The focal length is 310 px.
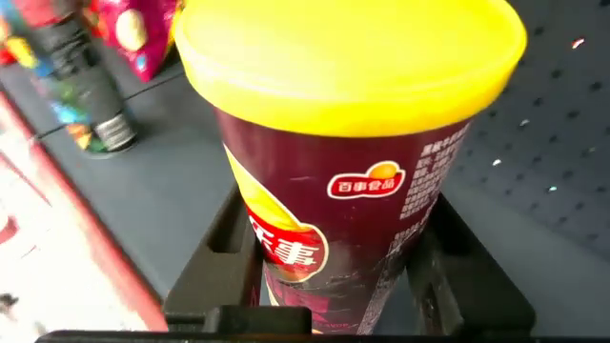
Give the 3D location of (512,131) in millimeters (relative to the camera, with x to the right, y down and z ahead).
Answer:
(189, -38, 286)

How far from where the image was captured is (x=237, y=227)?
0.092 m

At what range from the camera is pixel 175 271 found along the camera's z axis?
0.864 ft

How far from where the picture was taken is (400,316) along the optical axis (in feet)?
0.800

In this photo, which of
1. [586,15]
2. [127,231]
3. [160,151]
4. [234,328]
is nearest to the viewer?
[234,328]

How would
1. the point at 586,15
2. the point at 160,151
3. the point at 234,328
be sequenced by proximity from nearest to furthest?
the point at 234,328, the point at 586,15, the point at 160,151

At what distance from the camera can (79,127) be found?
324mm

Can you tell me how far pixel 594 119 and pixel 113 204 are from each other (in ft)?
1.410

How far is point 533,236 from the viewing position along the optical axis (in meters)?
0.302

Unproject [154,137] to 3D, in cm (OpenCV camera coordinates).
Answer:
(-18.4, -4.3, 38.0)

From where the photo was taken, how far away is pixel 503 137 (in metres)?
0.294

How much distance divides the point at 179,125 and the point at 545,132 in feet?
1.280

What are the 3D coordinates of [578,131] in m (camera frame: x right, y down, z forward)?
(0.222, -0.035, 0.255)

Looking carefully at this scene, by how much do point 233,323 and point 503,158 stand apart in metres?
0.320

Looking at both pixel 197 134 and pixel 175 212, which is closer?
pixel 175 212

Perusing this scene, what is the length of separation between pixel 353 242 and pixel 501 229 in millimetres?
298

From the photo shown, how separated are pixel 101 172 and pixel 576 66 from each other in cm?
44.8

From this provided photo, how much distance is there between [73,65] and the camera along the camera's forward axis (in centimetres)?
27.8

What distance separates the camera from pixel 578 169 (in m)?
0.269

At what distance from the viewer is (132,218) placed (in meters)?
0.300

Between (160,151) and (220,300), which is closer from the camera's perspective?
(220,300)

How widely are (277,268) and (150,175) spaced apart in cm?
29.7

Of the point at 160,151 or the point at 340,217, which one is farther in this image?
the point at 160,151
